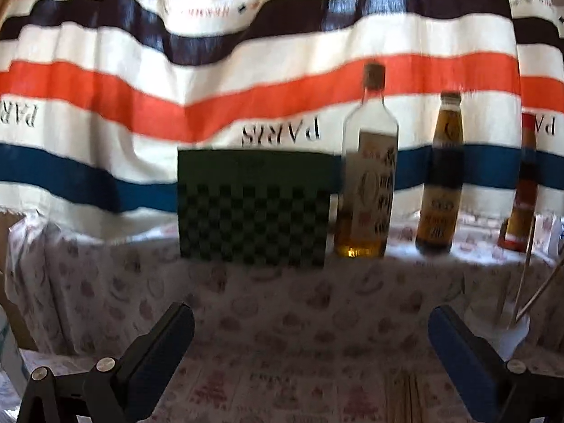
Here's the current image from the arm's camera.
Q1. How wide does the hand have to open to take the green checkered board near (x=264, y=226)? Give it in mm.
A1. 90

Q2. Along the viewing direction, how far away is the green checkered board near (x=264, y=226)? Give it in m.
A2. 0.305

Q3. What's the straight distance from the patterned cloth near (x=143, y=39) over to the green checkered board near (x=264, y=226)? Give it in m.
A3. 0.334

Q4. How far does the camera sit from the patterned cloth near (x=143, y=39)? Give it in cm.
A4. 28.5

